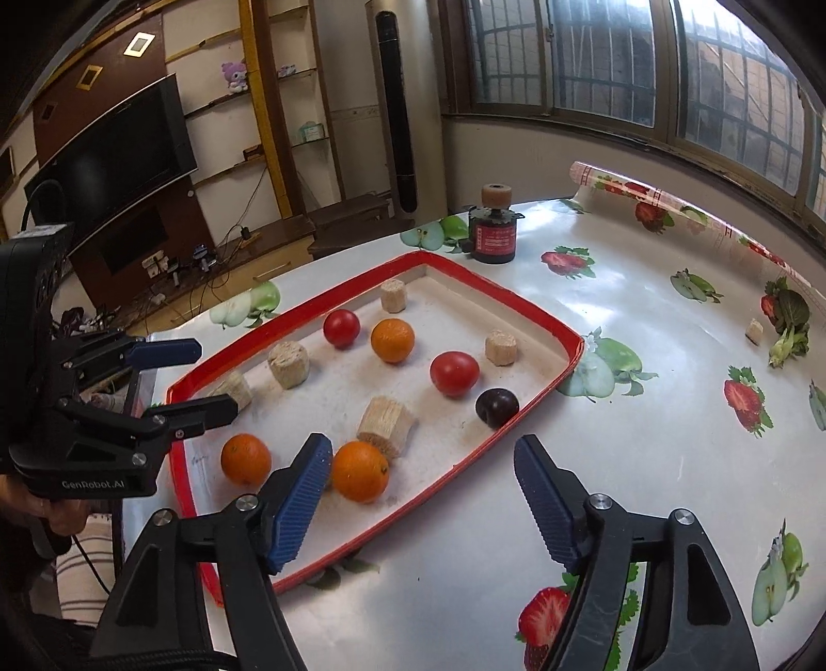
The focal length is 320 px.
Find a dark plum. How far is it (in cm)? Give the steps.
Pixel: (496, 407)
Endpoints: (480, 420), (512, 392)
Apparent span = sqrt((512 - 480)^2 + (420 - 392)^2) = 43 px
Actual span ≈ 2.7 cm
Depth = focal length * actual span / apparent span = 320 * 2.7 / 43 = 20.1 cm
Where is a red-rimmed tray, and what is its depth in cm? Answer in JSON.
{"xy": [516, 304], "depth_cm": 26.0}
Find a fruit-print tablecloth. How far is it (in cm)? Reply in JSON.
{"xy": [645, 422], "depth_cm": 18.9}
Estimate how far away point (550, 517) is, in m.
0.07
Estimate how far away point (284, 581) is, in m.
0.12
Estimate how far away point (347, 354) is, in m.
0.27
